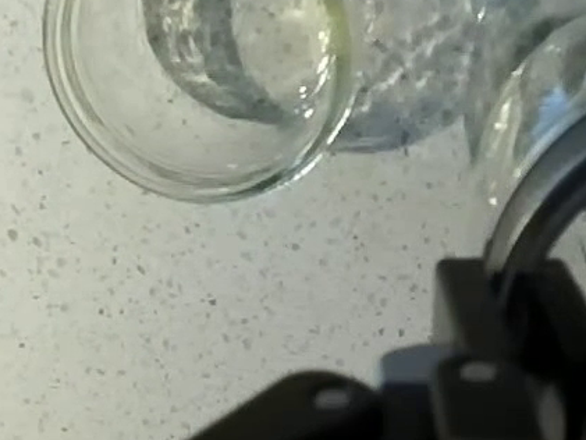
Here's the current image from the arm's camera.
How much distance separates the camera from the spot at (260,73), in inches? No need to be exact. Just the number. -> 13
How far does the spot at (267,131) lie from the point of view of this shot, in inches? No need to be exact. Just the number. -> 13
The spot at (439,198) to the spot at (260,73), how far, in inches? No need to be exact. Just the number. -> 3
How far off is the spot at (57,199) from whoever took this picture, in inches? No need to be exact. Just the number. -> 14
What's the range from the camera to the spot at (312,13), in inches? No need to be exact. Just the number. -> 13
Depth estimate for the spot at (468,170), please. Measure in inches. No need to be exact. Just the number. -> 13
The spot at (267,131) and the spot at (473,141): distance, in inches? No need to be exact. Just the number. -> 3
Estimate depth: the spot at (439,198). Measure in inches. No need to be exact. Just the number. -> 13
